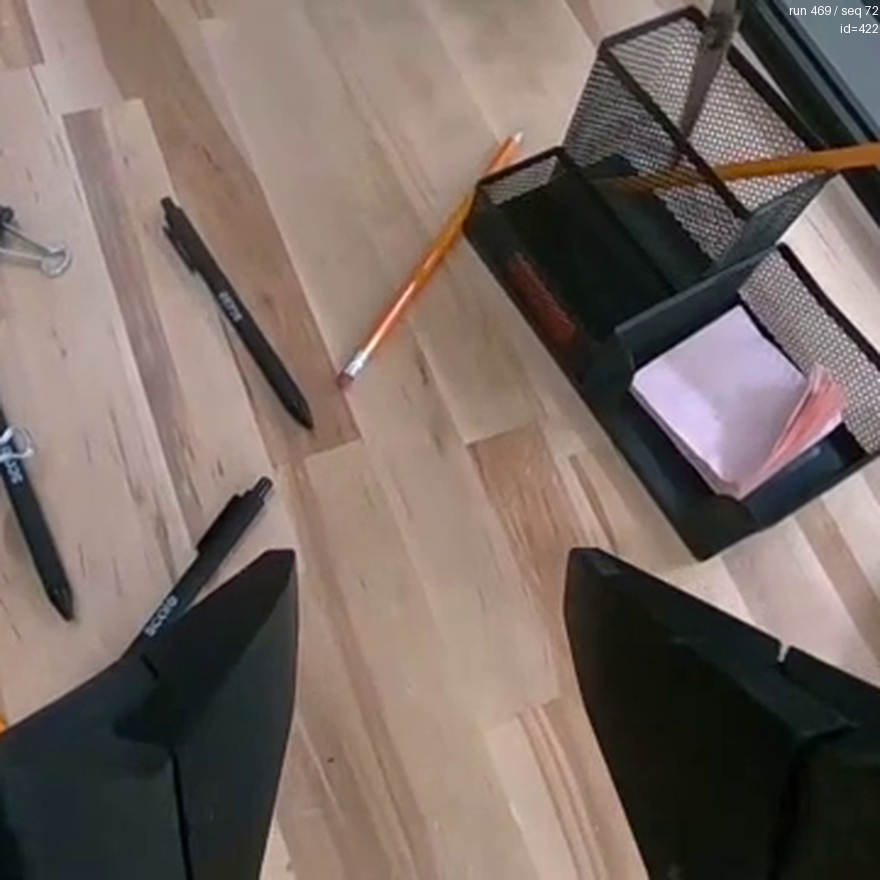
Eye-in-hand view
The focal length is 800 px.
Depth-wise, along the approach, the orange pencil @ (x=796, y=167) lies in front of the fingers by 23.3 centimeters.
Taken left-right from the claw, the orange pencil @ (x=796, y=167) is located 15.6 centimeters right.
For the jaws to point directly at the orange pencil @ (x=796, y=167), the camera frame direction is up.
